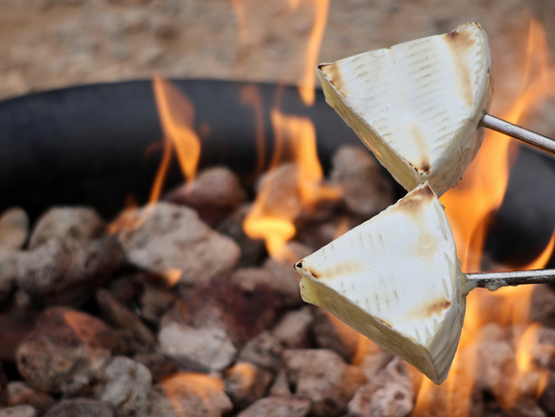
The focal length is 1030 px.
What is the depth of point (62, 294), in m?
0.42
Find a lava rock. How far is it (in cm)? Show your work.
Location: (178, 244)
Edges: (122, 228), (238, 260)
Apparent size = sqrt((238 - 122)^2 + (260 - 228)^2) = 120 px
Real size ≈ 5.1 cm
Distance = focal length * real size / apparent size = 1030 * 5.1 / 120 = 43.8 cm
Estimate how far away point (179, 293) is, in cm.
43.3
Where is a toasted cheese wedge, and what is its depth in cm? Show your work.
Location: (395, 282)
Edges: (355, 228), (452, 360)
Apparent size = sqrt((452 - 355)^2 + (360 - 228)^2) = 164 px
Real size ≈ 5.1 cm
Distance = focal length * real size / apparent size = 1030 * 5.1 / 164 = 32.0 cm
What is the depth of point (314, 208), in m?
0.47
